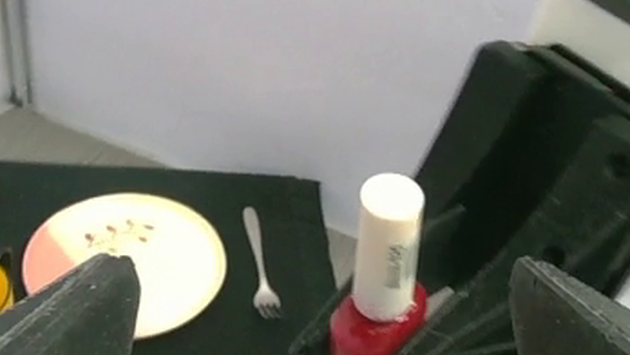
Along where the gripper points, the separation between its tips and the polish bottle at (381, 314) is 1.6 cm.
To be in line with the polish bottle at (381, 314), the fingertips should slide 1.5 cm right.
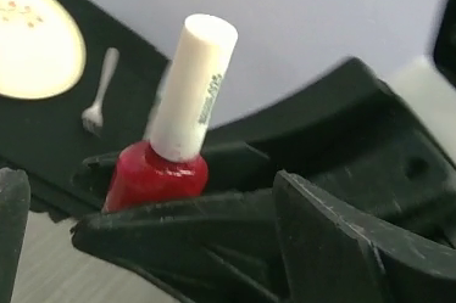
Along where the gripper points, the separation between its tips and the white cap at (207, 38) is 1.7 cm.
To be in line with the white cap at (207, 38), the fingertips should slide 1.6 cm right.
